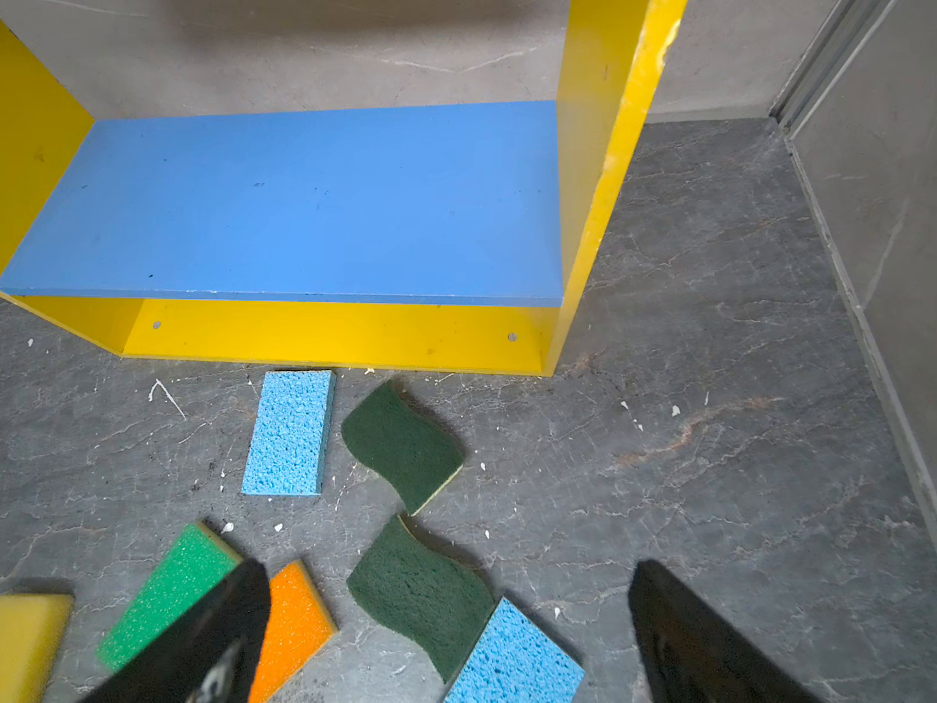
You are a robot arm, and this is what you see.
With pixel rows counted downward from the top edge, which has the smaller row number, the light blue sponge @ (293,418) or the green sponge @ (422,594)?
the light blue sponge

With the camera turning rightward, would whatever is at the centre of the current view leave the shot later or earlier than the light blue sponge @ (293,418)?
later

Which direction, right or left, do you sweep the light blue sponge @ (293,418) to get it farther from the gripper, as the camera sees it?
left

